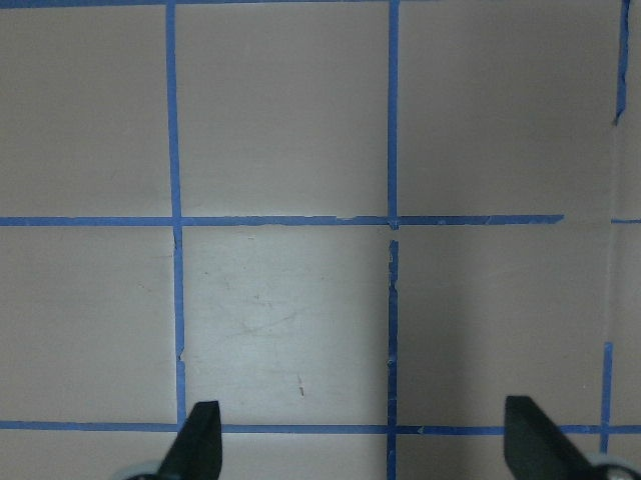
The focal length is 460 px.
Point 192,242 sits 51.9 cm from the camera.
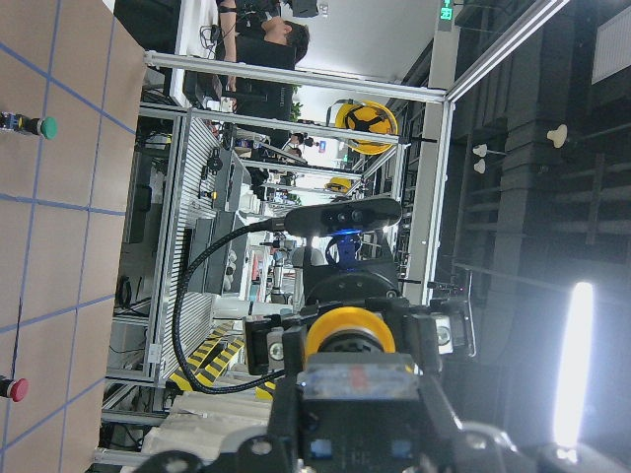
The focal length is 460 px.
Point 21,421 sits 91.2 cm from the camera.
